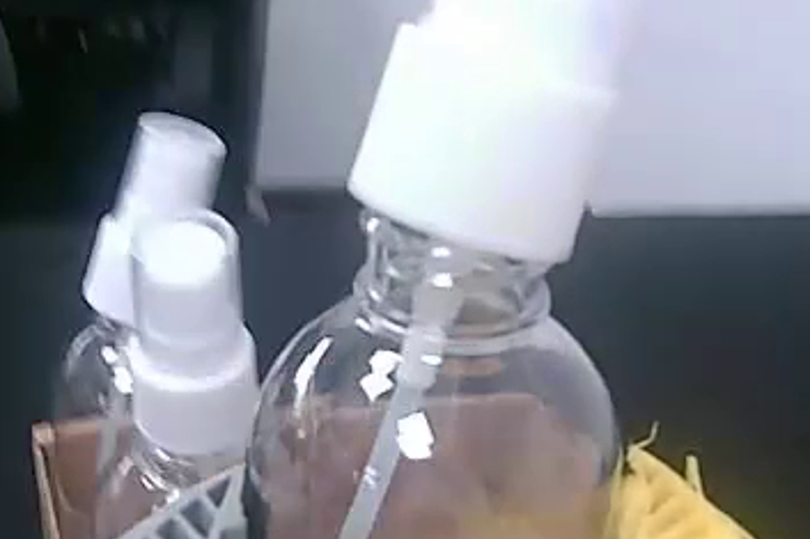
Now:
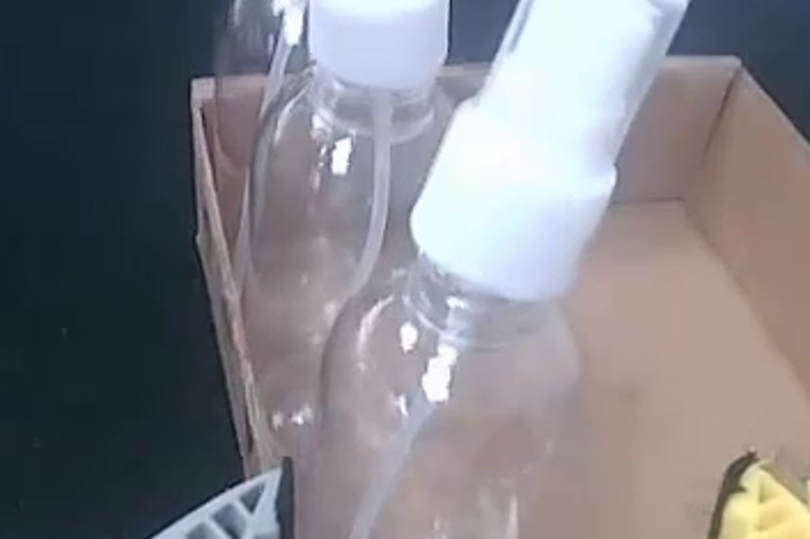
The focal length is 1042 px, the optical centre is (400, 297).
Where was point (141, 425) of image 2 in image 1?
out of view
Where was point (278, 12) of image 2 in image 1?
[108, 368]
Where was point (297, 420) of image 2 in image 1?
out of view
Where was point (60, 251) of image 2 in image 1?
out of view
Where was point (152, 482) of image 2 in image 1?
out of view
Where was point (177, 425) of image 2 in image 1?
out of view
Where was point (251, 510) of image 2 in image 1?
on the gripper
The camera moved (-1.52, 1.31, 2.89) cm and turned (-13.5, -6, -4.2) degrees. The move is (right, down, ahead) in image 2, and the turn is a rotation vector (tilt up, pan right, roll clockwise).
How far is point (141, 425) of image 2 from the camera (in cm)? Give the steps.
In image 1: out of view, so can't triangulate
Estimated depth ≈ 25.8 cm
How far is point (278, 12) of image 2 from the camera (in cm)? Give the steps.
In image 1: (108, 368)
Lens distortion: small
Corrected for the turn = (108, 368) rotated by (13.5, 6, 4.2) degrees = (225, 104)
Disparity in y = 104 − 12 = 92 px
Pixels from centre = 104 − 297 = -193 px
Depth = (focal length × move down − pixels from centre × move ahead) ÷ disparity = (1042 × 1.31 − (-193) × 2.89) ÷ 92 = (1365.02 − (-557.77)) ÷ 92 = 1922.79 ÷ 92 = 20.9 cm
